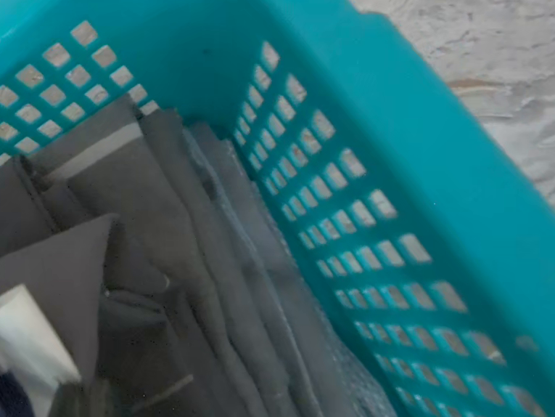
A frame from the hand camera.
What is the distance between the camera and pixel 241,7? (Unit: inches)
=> about 4.8 in
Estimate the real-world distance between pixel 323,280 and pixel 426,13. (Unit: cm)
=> about 10.5 cm
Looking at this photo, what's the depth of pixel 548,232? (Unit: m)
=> about 0.105 m
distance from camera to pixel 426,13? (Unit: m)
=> about 0.211 m
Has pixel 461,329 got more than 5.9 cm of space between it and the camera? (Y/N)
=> Y
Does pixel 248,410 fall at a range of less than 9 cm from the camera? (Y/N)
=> N
